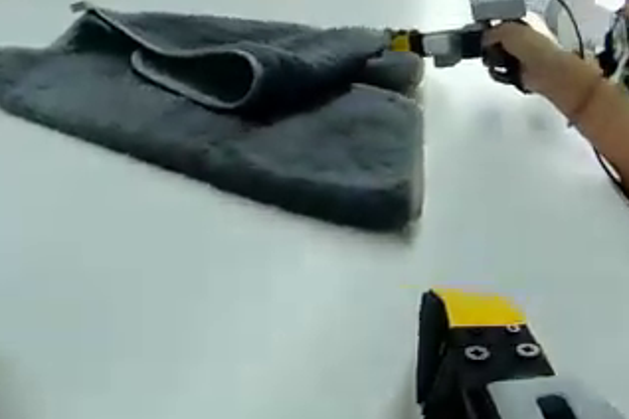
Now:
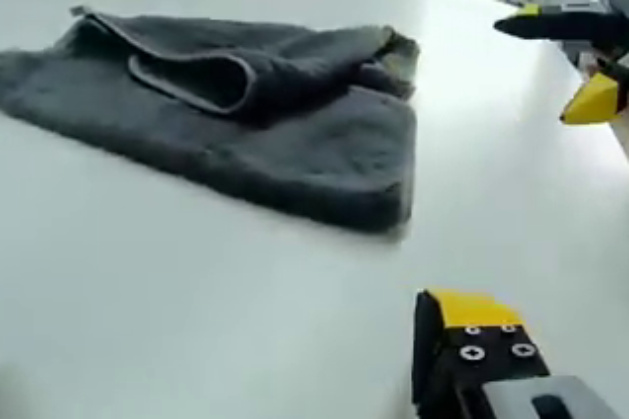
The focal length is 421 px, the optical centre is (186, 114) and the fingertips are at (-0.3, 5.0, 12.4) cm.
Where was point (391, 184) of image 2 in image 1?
[399, 182]
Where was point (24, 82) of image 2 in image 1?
[24, 78]
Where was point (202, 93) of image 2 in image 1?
[206, 89]
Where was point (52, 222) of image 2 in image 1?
[51, 222]
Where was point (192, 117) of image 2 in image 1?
[196, 114]
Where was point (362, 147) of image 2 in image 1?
[369, 144]
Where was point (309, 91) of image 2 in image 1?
[315, 86]
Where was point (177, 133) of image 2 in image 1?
[180, 130]
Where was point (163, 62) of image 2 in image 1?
[166, 57]
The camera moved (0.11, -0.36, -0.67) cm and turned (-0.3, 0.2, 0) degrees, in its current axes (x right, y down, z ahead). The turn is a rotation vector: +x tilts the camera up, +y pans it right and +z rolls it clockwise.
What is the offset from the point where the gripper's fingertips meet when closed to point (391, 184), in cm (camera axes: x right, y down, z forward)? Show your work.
Same point in image 1: (399, 182)
Lens distortion: too large to triangulate
Depth by eye ≈ 20.5 cm
Right of the camera ≈ 11.0 cm
Down from the camera ≈ 3.7 cm
From the fingertips = (right, down, depth) - fingertips = (11.0, 3.7, 20.5) - (-0.3, 5.0, 12.4) = (11.3, -1.3, 8.1) cm
Would the fingertips close on that exact spot? no
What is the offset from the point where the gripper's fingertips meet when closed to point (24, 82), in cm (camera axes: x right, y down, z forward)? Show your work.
Same point in image 1: (24, 78)
Lens distortion: small
Corrected for the turn = (24, 78) rotated by (0.3, -0.2, 0) degrees = (22, 76)
Parallax in y = 76 - 82 = -6 px, too small to triangulate
Depth by eye ≈ 32.5 cm
Right of the camera ≈ -13.2 cm
Down from the camera ≈ -2.7 cm
From the fingertips = (right, down, depth) - fingertips = (-13.2, -2.7, 32.5) - (-0.3, 5.0, 12.4) = (-12.9, -7.7, 20.1) cm
Would the fingertips close on that exact spot? no
